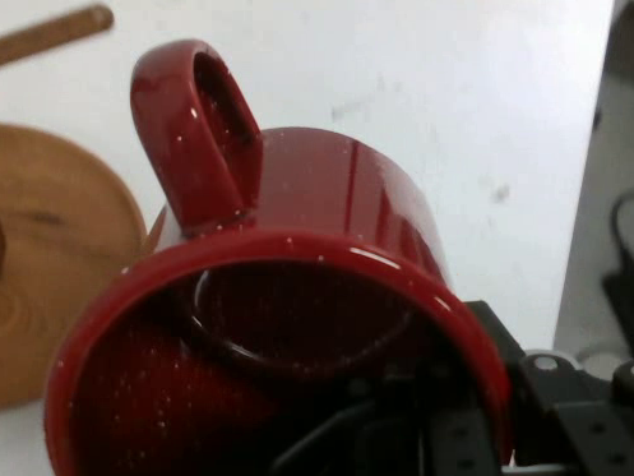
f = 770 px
The distance between the lens and the spot at pixel (29,387) is 30.2 centimeters.
In camera coordinates, the spot at pixel (337,324) has a depth of 22.6 centimeters.
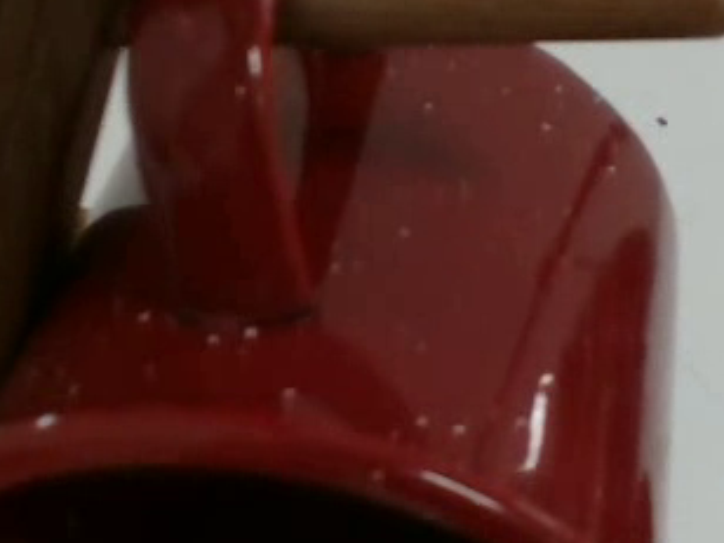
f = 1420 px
The distance between the lens and the spot at pixel (69,222) is 16.6 centimeters.
In camera coordinates, the spot at pixel (492,118) has a depth of 18.0 centimeters.
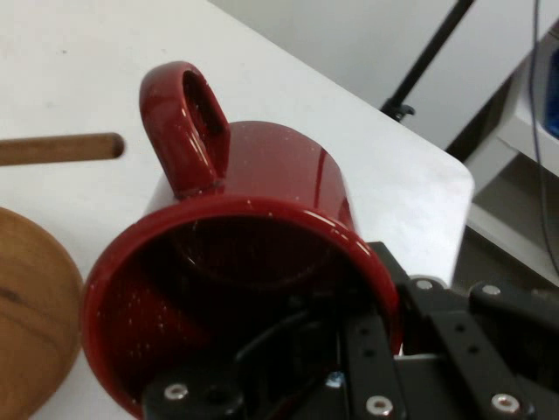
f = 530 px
The distance between the lens and the spot at pixel (417,248) is 45.9 centimeters.
In camera coordinates, the spot at pixel (469,59) has a depth of 81.1 centimeters.
